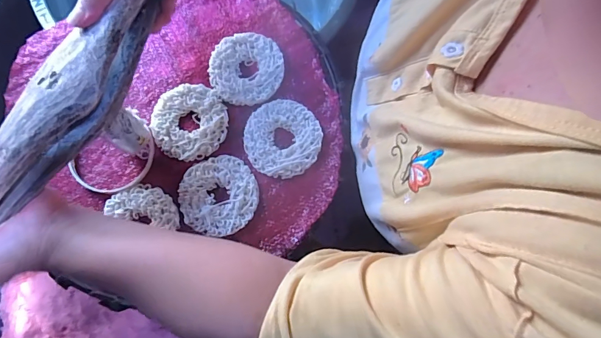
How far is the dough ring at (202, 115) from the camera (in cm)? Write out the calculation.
Opposite edges: (150, 124), (228, 124)
Physical span ≈ 8.3 cm
Span in the image = 228 - 150 = 78 px
Focal length ≈ 390 px
Depth = focal length × physical span / span in the image = 390 × 8.3 / 78 = 41.5 cm
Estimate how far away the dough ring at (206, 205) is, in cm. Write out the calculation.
Opposite edges: (219, 155), (219, 237)
Physical span ≈ 8.2 cm
Span in the image = 237 - 155 = 82 px
Depth = focal length × physical span / span in the image = 390 × 8.2 / 82 = 39.0 cm
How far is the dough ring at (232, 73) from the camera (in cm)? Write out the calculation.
Opposite edges: (207, 70), (284, 70)
Physical span ≈ 8.3 cm
Span in the image = 284 - 207 = 77 px
Depth = focal length × physical span / span in the image = 390 × 8.3 / 77 = 42.0 cm
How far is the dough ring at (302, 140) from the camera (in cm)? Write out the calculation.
Opposite edges: (283, 99), (283, 179)
Physical span ≈ 8.2 cm
Span in the image = 179 - 99 = 80 px
Depth = focal length × physical span / span in the image = 390 × 8.2 / 80 = 40.0 cm
